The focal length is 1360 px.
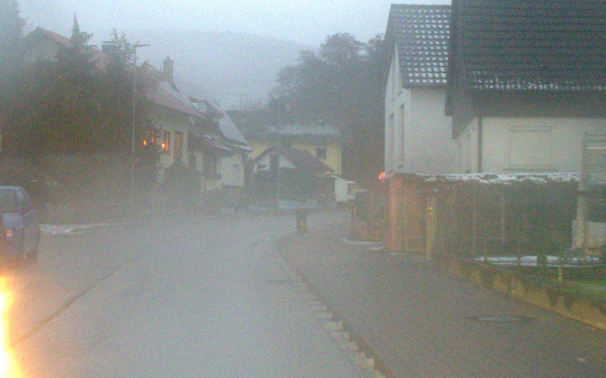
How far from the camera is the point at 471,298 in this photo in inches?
648

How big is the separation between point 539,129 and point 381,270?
18.0 metres

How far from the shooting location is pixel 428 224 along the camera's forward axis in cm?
2848

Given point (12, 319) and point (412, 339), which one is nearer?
point (412, 339)

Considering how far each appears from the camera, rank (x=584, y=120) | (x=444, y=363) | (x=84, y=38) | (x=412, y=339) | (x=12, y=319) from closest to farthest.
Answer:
(x=444, y=363)
(x=412, y=339)
(x=12, y=319)
(x=584, y=120)
(x=84, y=38)

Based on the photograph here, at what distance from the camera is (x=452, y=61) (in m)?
48.7

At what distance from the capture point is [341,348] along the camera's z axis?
1256 cm

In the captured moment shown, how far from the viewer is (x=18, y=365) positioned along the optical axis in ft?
35.2

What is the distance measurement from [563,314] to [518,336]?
2.00 meters

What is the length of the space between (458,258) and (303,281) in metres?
2.43

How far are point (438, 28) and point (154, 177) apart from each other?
1914 cm

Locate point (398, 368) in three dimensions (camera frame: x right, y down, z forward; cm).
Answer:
(74, 137, 1045)

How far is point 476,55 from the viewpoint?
39.0 m

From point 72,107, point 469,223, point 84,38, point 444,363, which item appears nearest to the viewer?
point 444,363

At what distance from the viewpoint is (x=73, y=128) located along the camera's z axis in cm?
5167

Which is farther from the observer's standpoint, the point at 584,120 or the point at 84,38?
the point at 84,38

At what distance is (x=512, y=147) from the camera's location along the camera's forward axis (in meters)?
38.2

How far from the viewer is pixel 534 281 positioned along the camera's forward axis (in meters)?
15.9

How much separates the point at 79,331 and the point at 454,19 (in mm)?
39442

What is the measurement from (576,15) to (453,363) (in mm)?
31031

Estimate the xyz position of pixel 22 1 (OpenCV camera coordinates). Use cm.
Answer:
(-1158, -769, 5569)

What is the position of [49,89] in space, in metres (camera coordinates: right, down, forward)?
(-9.99, -3.92, 53.17)

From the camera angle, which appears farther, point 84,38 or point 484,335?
point 84,38
